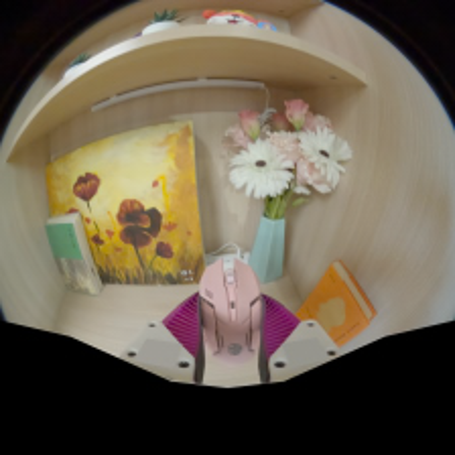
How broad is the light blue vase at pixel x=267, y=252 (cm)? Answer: 7.1 cm.
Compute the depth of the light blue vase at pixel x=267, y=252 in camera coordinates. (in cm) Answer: 38.8 cm.
